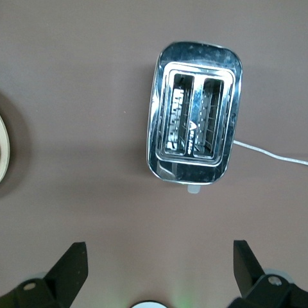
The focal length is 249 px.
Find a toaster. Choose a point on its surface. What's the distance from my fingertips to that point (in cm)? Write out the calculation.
Where the fingertips would meet: pixel (160, 245), depth ≈ 16.4 cm
Toaster: pixel (194, 118), depth ≈ 43.6 cm
Forward = object depth - fingertip depth = 43.6 - 16.4 = 27.2 cm
Right of the fingertips ≈ 4.1 cm
Down from the fingertips ≈ -12.3 cm
Distance = √(forward² + right² + down²) = √(27.2² + 4.1² + (-12.3)²) = 30.1 cm
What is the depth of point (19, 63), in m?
0.573
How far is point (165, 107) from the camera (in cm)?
43.0
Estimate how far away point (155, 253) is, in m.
0.672
